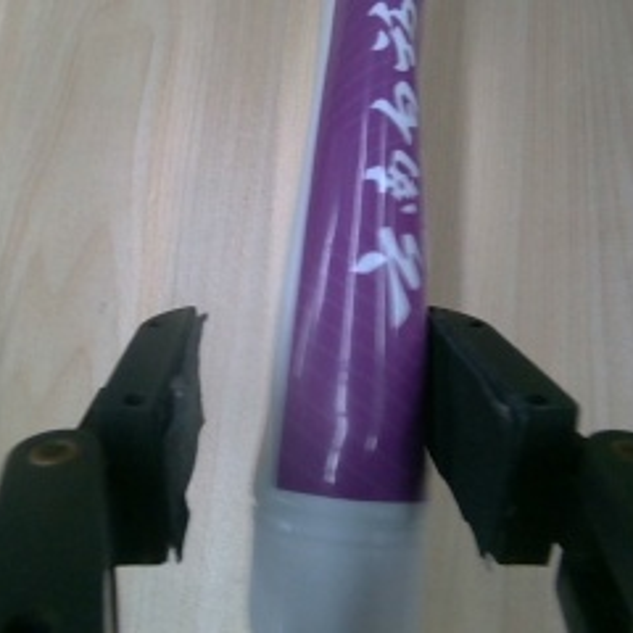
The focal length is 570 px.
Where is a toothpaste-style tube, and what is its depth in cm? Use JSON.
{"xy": [341, 478], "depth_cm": 8.9}
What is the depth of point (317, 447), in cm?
9.0
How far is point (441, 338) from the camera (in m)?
0.091
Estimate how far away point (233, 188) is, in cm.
18.6
